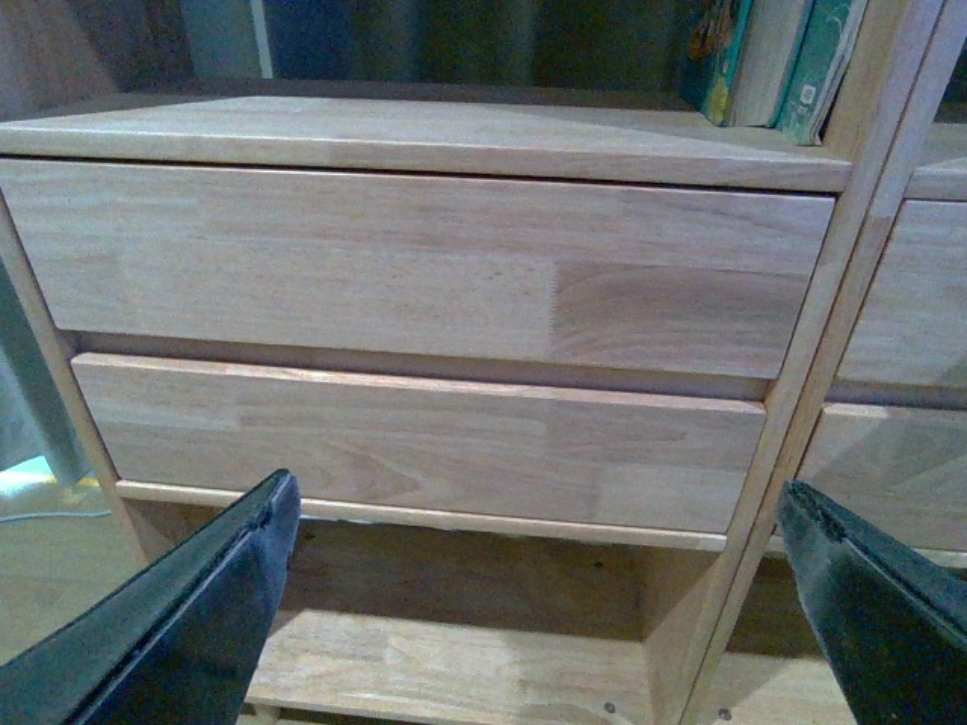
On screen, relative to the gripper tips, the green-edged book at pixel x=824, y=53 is higher.
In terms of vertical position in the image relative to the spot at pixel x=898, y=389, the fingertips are further down.
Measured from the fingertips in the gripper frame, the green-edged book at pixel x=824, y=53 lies 20.7 cm right, 5.4 cm up and 34.8 cm forward.
